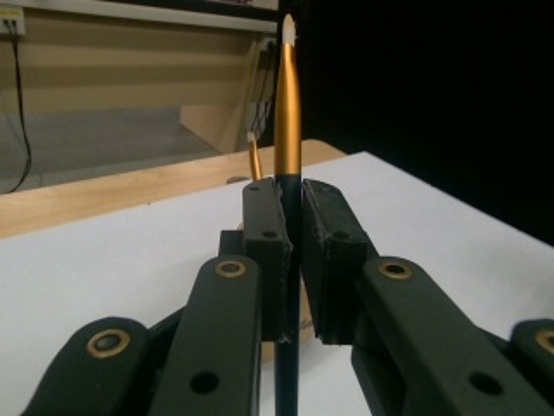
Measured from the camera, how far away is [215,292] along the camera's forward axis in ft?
0.220

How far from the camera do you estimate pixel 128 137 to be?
2081 millimetres

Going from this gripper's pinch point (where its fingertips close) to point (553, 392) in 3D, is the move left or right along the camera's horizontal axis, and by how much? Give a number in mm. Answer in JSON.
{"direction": "right", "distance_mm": 36}

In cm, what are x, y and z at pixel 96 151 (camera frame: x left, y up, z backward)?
(92.9, 28.9, -186.6)

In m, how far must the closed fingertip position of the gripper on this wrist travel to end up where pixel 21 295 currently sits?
0.235

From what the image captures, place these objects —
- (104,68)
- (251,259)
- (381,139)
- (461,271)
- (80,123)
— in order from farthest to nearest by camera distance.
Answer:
(80,123) → (104,68) → (381,139) → (461,271) → (251,259)

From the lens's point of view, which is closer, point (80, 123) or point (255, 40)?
point (255, 40)

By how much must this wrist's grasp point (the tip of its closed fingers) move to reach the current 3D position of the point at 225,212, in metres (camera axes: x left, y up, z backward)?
(0.056, -0.003, -0.284)

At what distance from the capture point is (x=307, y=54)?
56.16 inches

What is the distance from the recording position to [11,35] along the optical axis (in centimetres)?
115.5

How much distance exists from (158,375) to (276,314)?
28 mm

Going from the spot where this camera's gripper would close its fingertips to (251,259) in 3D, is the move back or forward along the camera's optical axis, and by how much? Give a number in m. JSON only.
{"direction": "back", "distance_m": 0.031}

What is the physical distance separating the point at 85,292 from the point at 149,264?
0.179 ft

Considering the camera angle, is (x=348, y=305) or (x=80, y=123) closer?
(x=348, y=305)

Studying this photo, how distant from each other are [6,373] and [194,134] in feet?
7.149

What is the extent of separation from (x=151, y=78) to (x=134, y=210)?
136.3cm

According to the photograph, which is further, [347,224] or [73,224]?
[73,224]

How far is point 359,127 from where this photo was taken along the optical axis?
1265 mm

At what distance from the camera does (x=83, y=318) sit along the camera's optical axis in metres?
0.247

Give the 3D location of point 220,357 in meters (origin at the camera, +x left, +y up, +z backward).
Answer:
(0.008, -0.021, -0.053)

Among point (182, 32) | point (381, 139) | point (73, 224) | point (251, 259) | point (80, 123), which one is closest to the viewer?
point (251, 259)

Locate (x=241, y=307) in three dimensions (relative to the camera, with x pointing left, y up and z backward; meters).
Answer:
(0.006, -0.017, -0.063)

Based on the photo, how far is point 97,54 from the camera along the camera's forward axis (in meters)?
1.361

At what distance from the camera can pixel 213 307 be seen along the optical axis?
6.3cm

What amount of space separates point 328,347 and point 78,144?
199.0 centimetres

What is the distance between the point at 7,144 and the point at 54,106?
0.593m

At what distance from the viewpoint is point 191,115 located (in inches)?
89.55
